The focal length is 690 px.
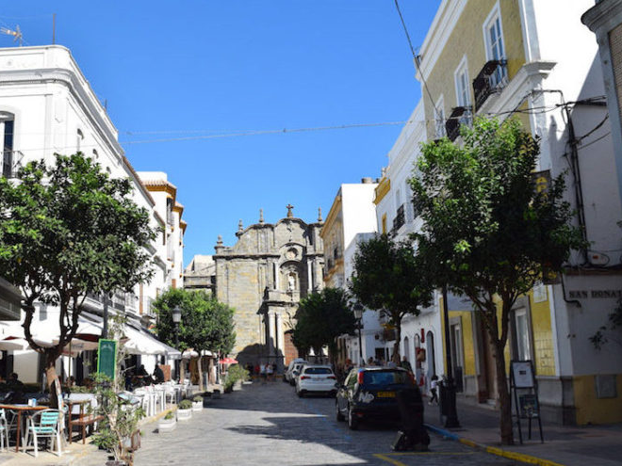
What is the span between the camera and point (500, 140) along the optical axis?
12807mm

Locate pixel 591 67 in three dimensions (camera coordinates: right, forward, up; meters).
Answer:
(6.53, 16.14, 3.87)

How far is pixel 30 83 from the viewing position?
2204cm

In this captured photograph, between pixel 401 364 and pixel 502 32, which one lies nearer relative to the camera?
pixel 502 32

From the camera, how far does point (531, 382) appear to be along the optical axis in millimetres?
12621

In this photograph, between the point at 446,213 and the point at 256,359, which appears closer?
the point at 446,213

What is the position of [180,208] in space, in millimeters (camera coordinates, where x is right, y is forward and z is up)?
(-10243, 53732, 1920)

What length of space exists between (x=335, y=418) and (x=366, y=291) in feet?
14.9

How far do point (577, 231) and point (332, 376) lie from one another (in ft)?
70.3

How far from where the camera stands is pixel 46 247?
43.3 feet

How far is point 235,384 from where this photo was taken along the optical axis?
43608mm

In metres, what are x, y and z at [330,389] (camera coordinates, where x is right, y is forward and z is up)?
(0.89, 31.86, -7.25)

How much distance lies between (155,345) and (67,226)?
1073 cm

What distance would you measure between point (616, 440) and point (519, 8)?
1002 centimetres

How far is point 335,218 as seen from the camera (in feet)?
182

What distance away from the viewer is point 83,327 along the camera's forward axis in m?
19.5

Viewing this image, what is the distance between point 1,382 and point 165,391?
712 centimetres

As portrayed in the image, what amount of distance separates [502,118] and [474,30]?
12.5 feet

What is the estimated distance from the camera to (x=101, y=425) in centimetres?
1101

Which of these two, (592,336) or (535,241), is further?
(592,336)

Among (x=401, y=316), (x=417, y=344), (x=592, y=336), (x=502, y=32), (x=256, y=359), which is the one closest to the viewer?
(x=592, y=336)

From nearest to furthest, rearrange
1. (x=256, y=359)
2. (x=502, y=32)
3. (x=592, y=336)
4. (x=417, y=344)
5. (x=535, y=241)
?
(x=535, y=241)
(x=592, y=336)
(x=502, y=32)
(x=417, y=344)
(x=256, y=359)

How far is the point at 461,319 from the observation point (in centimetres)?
2297
